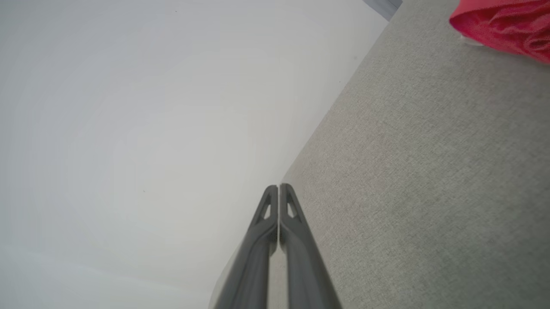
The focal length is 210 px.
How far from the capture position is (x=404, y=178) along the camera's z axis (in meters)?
0.19

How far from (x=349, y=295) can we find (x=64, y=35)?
66.5 centimetres

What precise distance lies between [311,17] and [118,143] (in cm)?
56.5

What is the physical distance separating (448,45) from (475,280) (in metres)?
0.21

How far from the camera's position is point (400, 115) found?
0.729 feet

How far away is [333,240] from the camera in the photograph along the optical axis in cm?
23.9

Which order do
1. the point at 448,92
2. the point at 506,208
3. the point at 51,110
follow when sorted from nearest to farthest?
the point at 506,208 < the point at 448,92 < the point at 51,110

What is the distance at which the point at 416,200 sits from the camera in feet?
0.56

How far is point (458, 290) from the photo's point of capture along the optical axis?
127 millimetres

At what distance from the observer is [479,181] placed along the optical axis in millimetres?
137

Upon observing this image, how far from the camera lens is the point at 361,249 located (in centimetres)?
20.1

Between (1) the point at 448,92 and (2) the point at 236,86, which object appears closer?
(1) the point at 448,92

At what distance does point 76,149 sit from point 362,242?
0.68m

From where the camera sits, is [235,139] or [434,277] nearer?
[434,277]

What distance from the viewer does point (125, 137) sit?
52.5 centimetres

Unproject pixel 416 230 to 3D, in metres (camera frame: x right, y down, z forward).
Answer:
(0.112, 0.060, 0.163)

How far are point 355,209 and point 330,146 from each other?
0.13m

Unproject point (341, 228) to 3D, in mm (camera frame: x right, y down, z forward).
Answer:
(75, 83, 235)

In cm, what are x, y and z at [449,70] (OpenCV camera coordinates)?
(16.2, -7.8, 18.8)

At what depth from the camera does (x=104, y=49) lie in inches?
16.98

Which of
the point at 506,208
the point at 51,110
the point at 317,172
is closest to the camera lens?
the point at 506,208

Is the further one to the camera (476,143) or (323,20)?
(323,20)

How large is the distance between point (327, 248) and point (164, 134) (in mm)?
477
